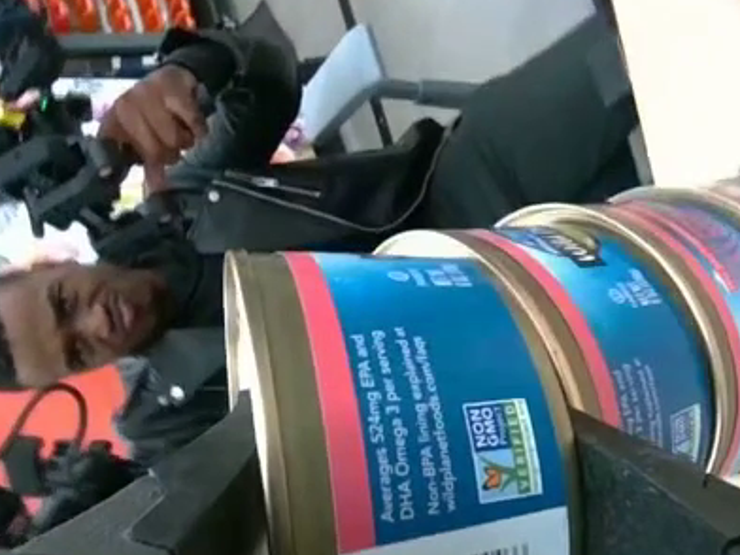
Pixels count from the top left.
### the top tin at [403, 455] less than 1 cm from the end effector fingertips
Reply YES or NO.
NO.

